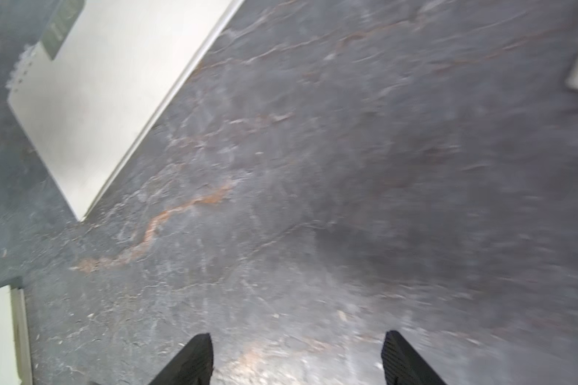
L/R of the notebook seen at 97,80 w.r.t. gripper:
Left.
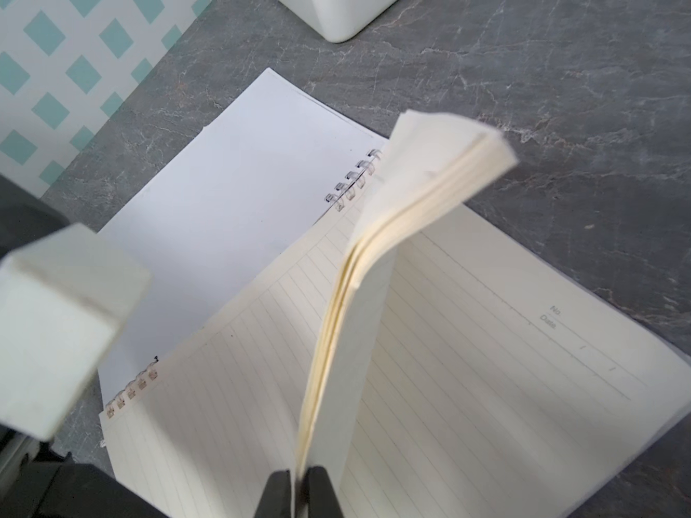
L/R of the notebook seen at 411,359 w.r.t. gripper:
Right.
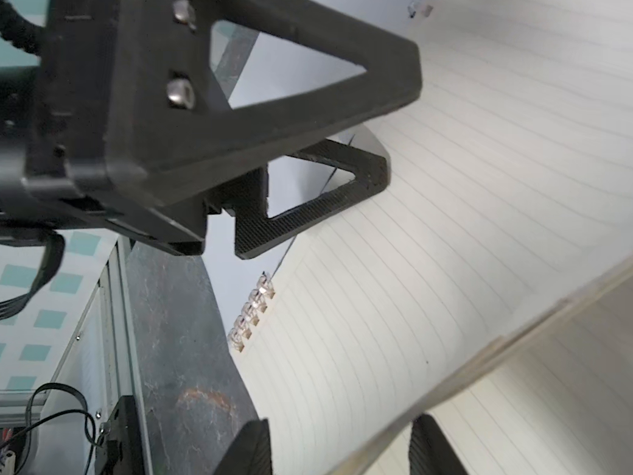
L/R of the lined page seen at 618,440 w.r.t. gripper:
Right.
